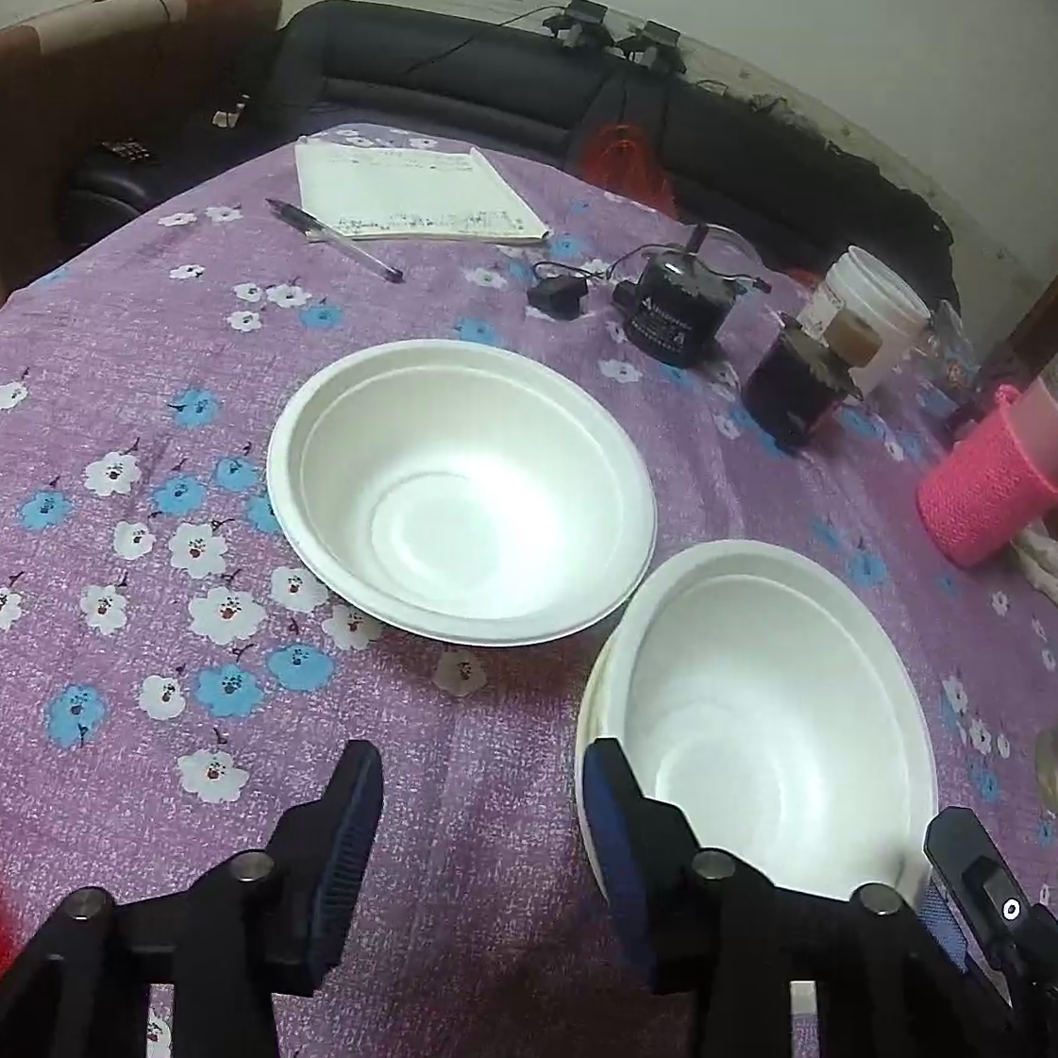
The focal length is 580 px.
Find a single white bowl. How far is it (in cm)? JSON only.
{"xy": [463, 495], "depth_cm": 23.2}
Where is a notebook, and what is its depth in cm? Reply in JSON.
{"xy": [416, 189], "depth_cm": 36.9}
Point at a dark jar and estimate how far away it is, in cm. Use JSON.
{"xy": [794, 387], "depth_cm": 29.0}
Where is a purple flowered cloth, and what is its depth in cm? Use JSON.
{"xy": [86, 514], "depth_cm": 19.0}
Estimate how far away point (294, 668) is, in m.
0.18
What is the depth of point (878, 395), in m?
0.40
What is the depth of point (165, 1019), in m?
0.12
